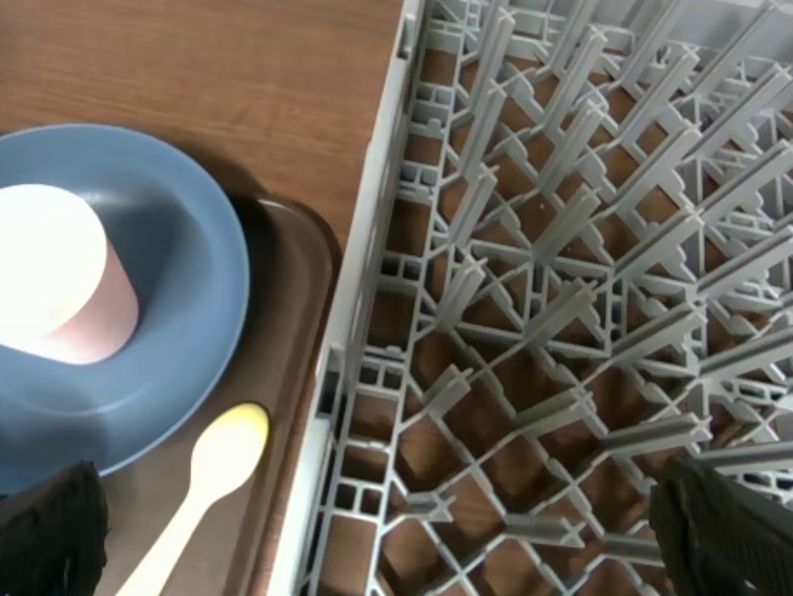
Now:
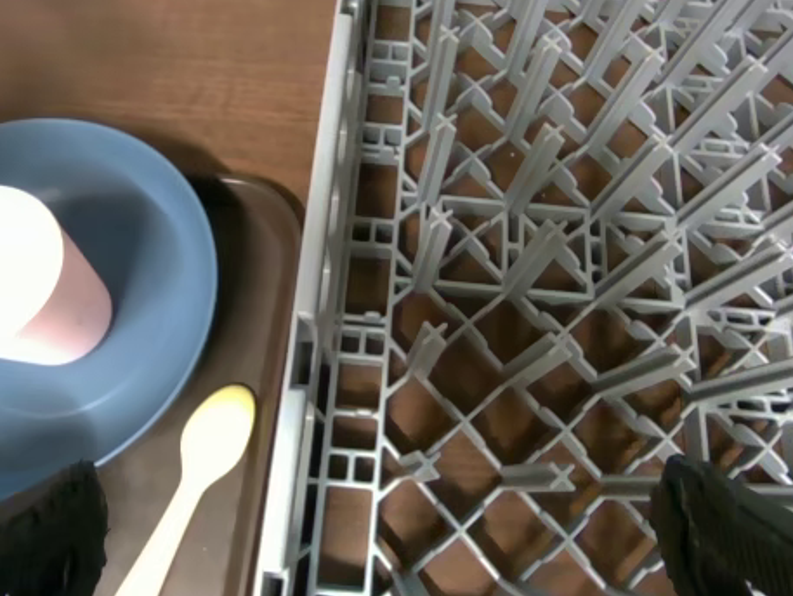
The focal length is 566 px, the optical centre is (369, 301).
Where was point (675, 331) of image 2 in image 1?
[688, 397]
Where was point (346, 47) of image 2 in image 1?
[399, 90]
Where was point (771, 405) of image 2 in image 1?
[777, 481]
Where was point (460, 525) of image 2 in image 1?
[461, 568]
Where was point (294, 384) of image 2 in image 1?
[319, 412]
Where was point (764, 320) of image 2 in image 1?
[775, 396]
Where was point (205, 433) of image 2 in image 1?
[217, 448]
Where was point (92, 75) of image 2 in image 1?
[144, 86]
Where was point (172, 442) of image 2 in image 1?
[184, 453]
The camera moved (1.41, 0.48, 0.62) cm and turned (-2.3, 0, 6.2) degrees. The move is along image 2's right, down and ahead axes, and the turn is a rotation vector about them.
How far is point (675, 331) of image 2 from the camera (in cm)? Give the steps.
In image 1: (688, 397)
Lens distortion: small
Without the rotation = (688, 397) rotated by (2.3, 0, -6.2) degrees = (694, 339)
Shift in x = 694 - 675 = 19 px
Pixels from centre = 694 - 369 = 325 px
Depth = (focal length * move right - pixels from centre * move ahead) / shift = (566 * 1.41 - 325 * 0.62) / 19 = (798.06 - 201.5) / 19 = 596.56 / 19 = 31.4 cm
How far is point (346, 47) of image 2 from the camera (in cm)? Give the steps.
In image 1: (399, 90)
Lens distortion: small
Without the rotation = (399, 90) rotated by (2.3, 0, -6.2) degrees = (375, 62)
Shift in x = 375 - 346 = 29 px
Pixels from centre = 375 - 369 = 6 px
Depth = (focal length * move right - pixels from centre * move ahead) / shift = (566 * 1.41 - 6 * 0.62) / 29 = (798.06 - 3.72) / 29 = 794.34 / 29 = 27.4 cm
